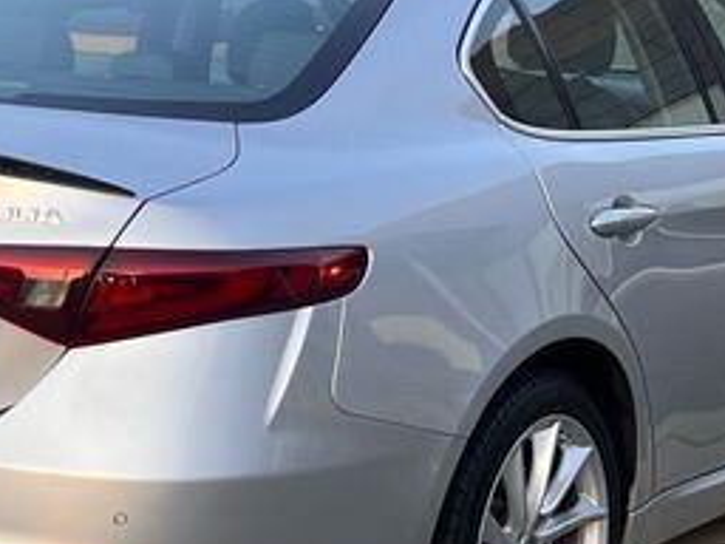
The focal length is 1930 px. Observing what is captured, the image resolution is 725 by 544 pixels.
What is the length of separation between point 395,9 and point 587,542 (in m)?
1.16

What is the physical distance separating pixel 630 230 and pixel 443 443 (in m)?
0.79

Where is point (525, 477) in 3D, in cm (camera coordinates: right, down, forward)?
(32, 40, 375)

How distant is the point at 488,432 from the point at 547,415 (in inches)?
8.8

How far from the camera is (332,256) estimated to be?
3236mm

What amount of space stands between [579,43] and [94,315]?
156 cm

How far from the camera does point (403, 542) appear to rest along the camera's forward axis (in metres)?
3.40

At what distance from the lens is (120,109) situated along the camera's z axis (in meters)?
3.58

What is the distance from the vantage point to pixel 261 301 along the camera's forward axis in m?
3.14

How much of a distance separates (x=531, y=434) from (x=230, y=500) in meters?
0.82

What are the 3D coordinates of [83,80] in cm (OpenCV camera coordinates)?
(-55, -38, 378)

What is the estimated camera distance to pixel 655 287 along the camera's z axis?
4047 millimetres

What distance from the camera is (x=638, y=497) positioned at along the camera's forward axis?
4.15 meters

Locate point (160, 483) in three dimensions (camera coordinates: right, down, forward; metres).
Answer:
(-0.32, 0.34, 3.07)

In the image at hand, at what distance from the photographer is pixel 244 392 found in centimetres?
311

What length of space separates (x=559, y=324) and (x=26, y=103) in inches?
43.1

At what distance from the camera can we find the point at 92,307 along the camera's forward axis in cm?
310

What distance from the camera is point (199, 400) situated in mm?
3082
